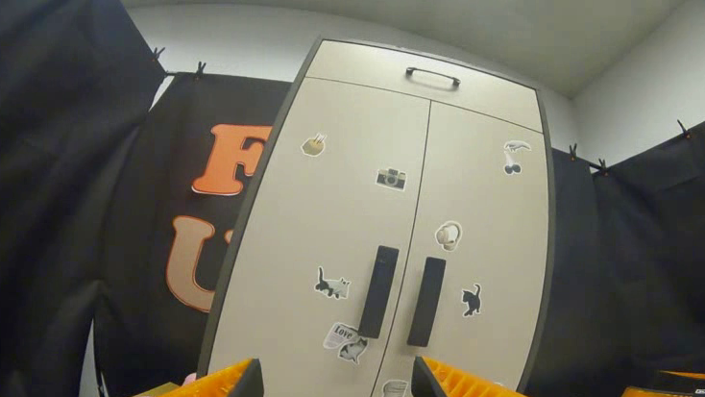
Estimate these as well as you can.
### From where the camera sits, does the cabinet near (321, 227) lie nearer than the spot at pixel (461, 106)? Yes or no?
Yes.

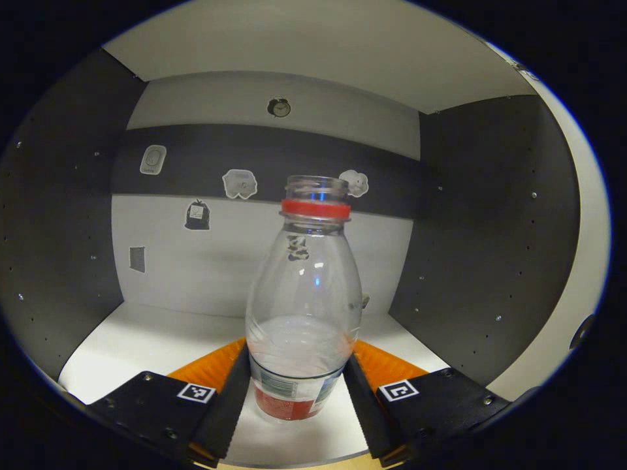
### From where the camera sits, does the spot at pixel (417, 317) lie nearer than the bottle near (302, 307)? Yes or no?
No.

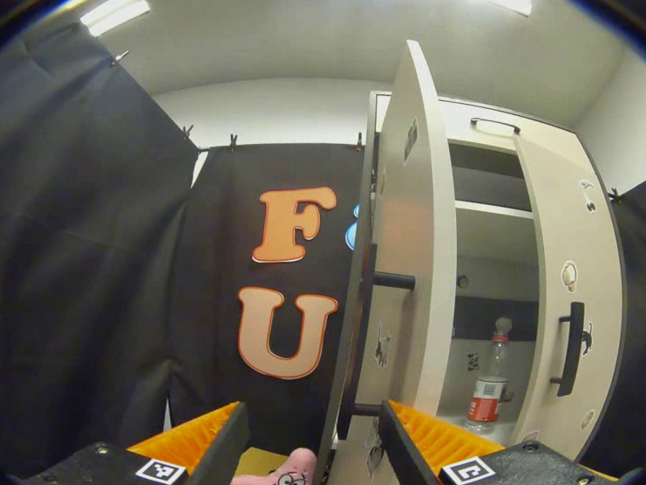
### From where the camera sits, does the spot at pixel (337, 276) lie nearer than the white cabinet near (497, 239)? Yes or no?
No.

